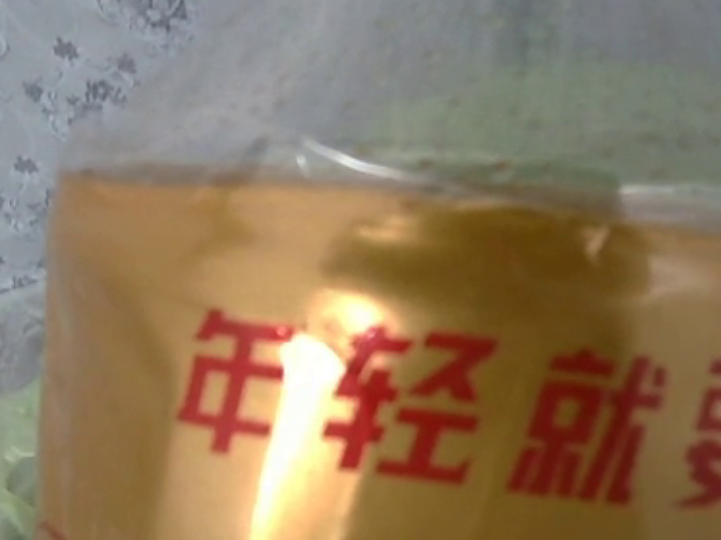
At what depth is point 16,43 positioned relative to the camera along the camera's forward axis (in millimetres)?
406

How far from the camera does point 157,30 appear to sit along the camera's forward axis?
1.377 ft

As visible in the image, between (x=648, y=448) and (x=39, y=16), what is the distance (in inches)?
16.50

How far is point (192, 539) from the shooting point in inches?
1.98

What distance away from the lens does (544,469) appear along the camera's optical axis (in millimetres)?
49

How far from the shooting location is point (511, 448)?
49mm

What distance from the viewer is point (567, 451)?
49mm

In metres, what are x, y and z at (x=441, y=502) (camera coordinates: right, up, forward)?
(0.005, -0.015, 0.049)

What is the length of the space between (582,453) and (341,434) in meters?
0.016

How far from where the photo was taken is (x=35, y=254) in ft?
1.714

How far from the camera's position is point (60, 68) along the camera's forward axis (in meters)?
0.423

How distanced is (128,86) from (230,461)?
427 mm

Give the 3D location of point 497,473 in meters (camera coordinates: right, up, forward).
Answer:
(0.009, -0.013, 0.049)

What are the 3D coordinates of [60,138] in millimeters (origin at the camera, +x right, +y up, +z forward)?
(-177, 78, 458)

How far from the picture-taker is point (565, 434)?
4.9 cm
